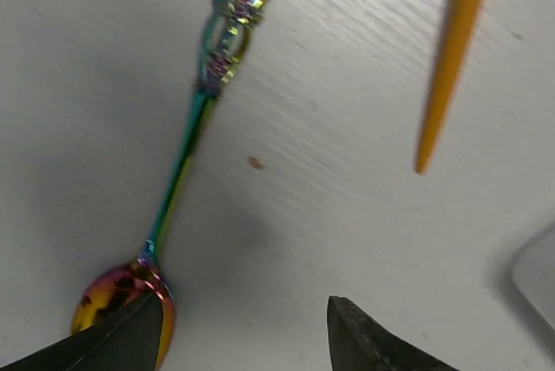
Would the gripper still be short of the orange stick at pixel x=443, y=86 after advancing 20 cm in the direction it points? No
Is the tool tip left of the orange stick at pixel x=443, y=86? Yes
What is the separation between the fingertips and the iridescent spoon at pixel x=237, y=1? 98 mm
